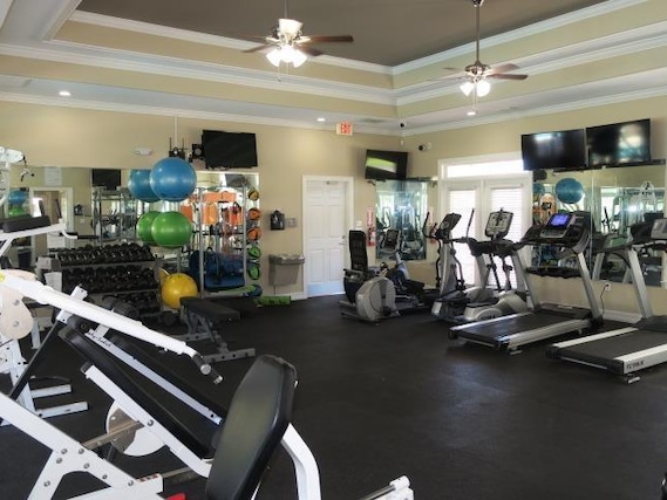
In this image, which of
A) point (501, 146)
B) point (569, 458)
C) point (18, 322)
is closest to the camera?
point (18, 322)

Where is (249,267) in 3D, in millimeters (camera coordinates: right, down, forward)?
(-1318, 275, 8591)

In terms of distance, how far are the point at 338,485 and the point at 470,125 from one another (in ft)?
23.6

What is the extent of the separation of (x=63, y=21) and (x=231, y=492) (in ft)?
17.3

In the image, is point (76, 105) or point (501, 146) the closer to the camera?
point (76, 105)

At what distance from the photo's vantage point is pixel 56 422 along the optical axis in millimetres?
3951

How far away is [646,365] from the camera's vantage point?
4980 millimetres

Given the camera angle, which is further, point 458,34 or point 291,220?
point 291,220

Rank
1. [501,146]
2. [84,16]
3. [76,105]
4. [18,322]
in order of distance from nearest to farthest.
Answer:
1. [18,322]
2. [84,16]
3. [76,105]
4. [501,146]

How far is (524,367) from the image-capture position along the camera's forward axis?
524cm

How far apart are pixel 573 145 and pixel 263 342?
4862 millimetres

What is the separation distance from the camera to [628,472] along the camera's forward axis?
3163mm

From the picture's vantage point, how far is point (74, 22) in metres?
5.95

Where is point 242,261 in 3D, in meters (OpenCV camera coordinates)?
(-1.39, 0.18, 8.34)

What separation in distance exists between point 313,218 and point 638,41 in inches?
214

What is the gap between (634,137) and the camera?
6796mm

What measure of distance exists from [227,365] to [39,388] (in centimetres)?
161

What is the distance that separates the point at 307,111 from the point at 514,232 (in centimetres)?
365

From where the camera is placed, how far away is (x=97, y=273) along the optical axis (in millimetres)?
7026

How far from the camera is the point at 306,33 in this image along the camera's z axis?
6.91 m

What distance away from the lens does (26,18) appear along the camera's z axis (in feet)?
16.8

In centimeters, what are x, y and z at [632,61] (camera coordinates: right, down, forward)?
(329, -207, 600)

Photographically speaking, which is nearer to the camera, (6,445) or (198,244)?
(6,445)
